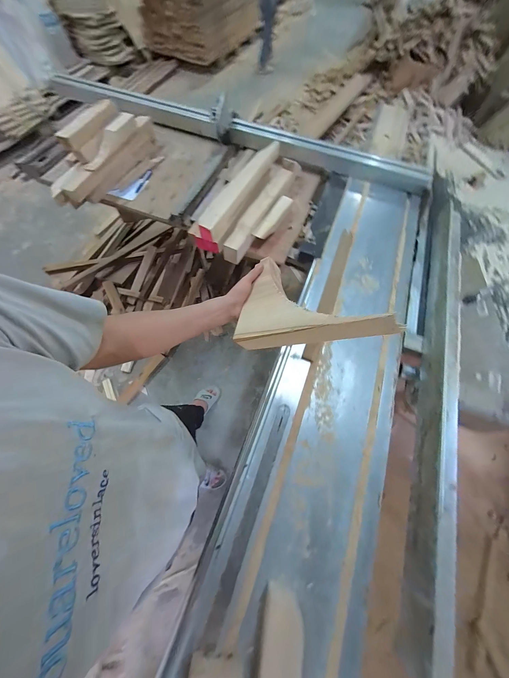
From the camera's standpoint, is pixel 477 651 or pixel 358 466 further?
pixel 477 651

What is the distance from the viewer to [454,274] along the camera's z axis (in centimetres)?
72.9

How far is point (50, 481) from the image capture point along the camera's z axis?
0.18 metres

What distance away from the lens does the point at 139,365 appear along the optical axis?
4.770 ft

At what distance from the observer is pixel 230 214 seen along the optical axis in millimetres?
818

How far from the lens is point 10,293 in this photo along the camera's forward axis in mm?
222

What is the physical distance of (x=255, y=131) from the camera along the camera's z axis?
1.01 metres

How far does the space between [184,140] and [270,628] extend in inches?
65.99

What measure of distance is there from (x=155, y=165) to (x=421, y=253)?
45.06 inches

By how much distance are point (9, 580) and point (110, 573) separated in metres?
0.10

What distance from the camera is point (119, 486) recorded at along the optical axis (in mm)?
247

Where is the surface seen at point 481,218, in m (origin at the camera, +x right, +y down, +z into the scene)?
(0.909, -0.485, 0.927)

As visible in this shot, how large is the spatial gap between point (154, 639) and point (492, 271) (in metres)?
2.00

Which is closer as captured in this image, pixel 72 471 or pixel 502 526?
pixel 72 471

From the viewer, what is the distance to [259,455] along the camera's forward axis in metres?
0.54

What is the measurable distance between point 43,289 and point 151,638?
1571 millimetres

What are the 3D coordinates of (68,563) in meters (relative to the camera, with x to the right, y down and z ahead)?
(-0.145, 0.175, 0.182)

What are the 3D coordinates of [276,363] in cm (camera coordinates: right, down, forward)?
(6.0, 6.4, 62.9)

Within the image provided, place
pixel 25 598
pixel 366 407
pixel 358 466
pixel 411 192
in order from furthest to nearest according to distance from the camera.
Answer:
pixel 411 192 > pixel 366 407 > pixel 358 466 > pixel 25 598

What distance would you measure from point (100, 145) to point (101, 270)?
3.041 feet

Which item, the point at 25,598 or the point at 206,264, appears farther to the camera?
the point at 206,264

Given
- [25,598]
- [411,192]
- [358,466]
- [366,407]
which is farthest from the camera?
[411,192]

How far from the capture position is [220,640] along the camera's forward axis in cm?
40.7
